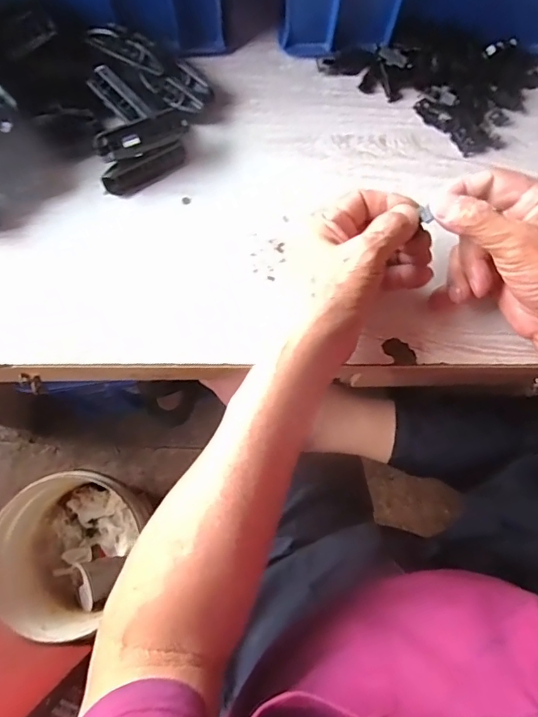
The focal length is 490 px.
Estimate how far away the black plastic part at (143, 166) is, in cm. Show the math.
Endpoints: (102, 185), (186, 157)
Real size: about 7.1 cm
Size in the image = sqrt((186 - 102)^2 + (185 - 157)^2) = 89 px
Depth = focal length * real size / size in the image = 490 * 7.1 / 89 = 39.1 cm
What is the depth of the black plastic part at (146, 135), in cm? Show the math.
Endpoints: (96, 150), (187, 122)
Real size: about 7.3 cm
Size in the image = sqrt((187 - 96)^2 + (150 - 122)^2) = 95 px
Depth = focal length * real size / size in the image = 490 * 7.3 / 95 = 37.7 cm
